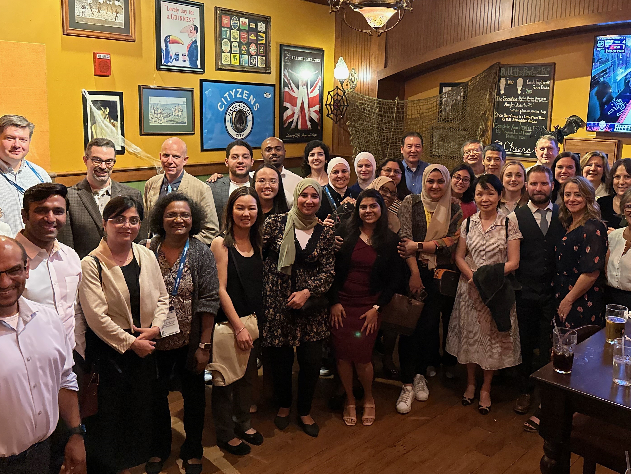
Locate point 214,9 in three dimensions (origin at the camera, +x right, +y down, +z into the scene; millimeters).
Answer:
(-1075, -2417, 6116)

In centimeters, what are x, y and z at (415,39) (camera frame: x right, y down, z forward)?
(121, -238, 683)

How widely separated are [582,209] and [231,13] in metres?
4.43

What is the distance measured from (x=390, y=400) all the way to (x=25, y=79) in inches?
151

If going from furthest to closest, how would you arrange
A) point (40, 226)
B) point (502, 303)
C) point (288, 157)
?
point (288, 157) > point (502, 303) > point (40, 226)

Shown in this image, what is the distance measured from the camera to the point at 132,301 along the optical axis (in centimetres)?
282

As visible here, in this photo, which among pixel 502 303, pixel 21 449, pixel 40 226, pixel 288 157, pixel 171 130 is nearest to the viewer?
pixel 21 449

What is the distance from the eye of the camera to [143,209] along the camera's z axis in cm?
293

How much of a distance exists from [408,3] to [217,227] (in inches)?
111

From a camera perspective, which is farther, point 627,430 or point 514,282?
point 514,282

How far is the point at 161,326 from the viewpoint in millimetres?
2897

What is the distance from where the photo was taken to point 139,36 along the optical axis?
219 inches

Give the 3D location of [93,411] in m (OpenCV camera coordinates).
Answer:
(-1.03, 0.81, 2.84)

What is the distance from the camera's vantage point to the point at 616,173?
3.85 meters

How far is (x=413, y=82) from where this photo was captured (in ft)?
24.2

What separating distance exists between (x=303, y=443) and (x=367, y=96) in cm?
484

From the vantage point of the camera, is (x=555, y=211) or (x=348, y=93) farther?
(x=348, y=93)

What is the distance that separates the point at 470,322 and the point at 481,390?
0.55 m

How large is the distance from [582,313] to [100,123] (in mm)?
4313

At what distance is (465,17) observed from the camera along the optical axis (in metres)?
6.36

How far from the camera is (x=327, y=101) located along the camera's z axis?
24.7ft

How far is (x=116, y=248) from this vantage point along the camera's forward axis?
2.77 m

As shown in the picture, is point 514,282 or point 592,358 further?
point 514,282
